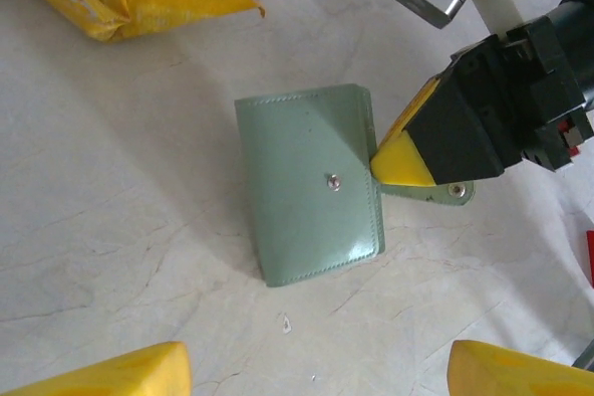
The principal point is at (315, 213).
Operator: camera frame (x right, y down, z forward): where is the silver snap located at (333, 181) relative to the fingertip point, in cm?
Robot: [0.9, -5.3, 13.0]
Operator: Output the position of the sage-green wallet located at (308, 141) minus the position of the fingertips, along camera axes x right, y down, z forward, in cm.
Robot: [-0.4, -7.4, 11.9]
